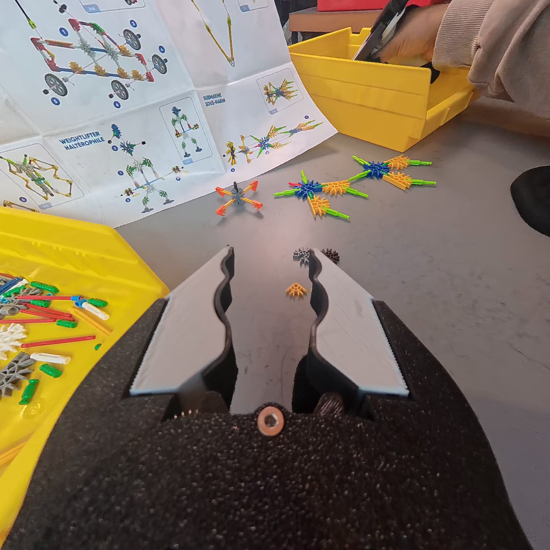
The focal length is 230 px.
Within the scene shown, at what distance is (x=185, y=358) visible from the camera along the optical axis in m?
0.07

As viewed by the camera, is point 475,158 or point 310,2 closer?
point 475,158

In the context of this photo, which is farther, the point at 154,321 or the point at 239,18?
the point at 239,18

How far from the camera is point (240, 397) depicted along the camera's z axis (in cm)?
17.1

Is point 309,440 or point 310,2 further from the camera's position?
point 310,2

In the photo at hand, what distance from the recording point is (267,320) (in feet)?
0.68

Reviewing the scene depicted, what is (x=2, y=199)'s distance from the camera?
287 millimetres

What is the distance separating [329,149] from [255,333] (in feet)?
1.11

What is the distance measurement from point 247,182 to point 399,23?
1.103 ft

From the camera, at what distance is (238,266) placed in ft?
0.82

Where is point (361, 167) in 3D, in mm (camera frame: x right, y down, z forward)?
(130, -161, 345)

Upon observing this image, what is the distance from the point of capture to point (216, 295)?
3.76 inches

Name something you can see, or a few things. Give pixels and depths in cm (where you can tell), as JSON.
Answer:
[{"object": "dark toothed wheel", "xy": [331, 255]}, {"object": "grey snowflake connector", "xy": [301, 255], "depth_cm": 24.8}, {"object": "folded instruction sheet", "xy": [149, 104], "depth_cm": 29.1}, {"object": "small orange connector", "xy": [296, 289], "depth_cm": 22.0}]

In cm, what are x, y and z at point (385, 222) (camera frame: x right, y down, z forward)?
(12.9, -6.1, 27.0)

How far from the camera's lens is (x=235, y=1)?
0.32 metres

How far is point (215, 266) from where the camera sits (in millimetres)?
115

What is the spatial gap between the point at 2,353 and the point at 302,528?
11.37 inches

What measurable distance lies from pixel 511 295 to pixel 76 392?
0.965 ft
